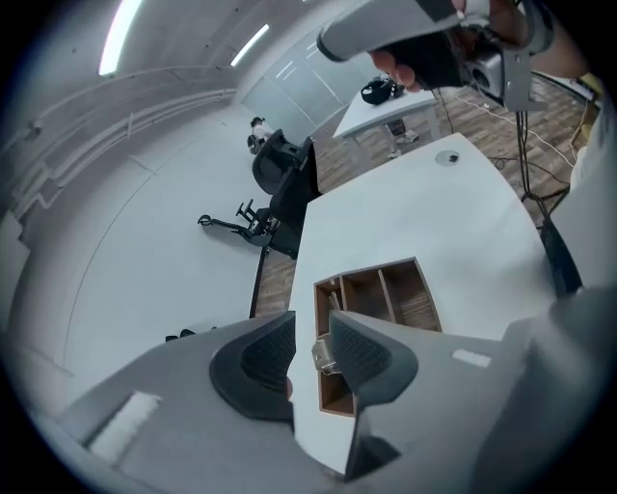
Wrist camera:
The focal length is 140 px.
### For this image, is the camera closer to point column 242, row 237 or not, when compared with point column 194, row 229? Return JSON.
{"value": false}

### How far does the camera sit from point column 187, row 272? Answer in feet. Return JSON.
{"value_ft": 15.3}

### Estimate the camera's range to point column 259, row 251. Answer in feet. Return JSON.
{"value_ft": 25.5}

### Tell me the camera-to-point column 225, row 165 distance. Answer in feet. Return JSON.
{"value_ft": 25.2}

